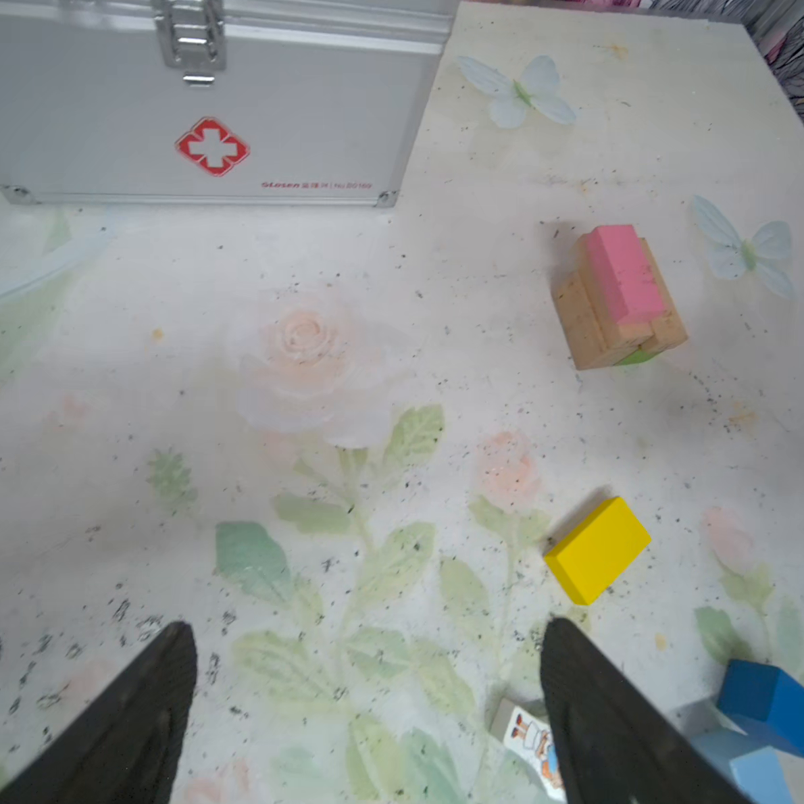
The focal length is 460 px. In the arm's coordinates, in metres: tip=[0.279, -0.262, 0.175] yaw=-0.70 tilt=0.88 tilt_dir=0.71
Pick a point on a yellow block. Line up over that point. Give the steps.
Yellow block: pixel (601, 547)
Where the gripper would land: (308, 619)
Error right in the image ≈ 0.169 m
Error up in the image ≈ 0.034 m
Image right, in the arm's axes = (cos(yaw), sin(yaw)) = (cos(-0.70), sin(-0.70)) = (0.765, -0.644)
Image up, in the arm's axes = (-sin(yaw), cos(yaw)) = (0.644, 0.765)
Move = error right × image right + error up × image up = 0.169 × (0.765, -0.644) + 0.034 × (0.644, 0.765) = (0.151, -0.083) m
New position = tip + move = (0.279, -0.262) + (0.151, -0.083) = (0.430, -0.345) m
Length of the move = √(0.151² + (-0.083)²) = 0.172 m
Lined up to begin with (within 0.02 m)? 0.172 ≥ 0.02, so no
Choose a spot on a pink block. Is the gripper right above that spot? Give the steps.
Pink block: pixel (619, 265)
Where the gripper would land: (308, 619)
Error right in the image ≈ 0.181 m
Error up in the image ≈ 0.188 m
Image right, in the arm's axes = (cos(yaw), sin(yaw)) = (cos(-0.70), sin(-0.70)) = (0.765, -0.644)
Image up, in the arm's axes = (-sin(yaw), cos(yaw)) = (0.644, 0.765)
Move = error right × image right + error up × image up = 0.181 × (0.765, -0.644) + 0.188 × (0.644, 0.765) = (0.260, 0.027) m
New position = tip + move = (0.279, -0.262) + (0.260, 0.027) = (0.539, -0.235) m
Length of the move = √(0.260² + 0.027²) = 0.261 m
Lined up (within 0.02 m)? 0.261 ≥ 0.02, so no
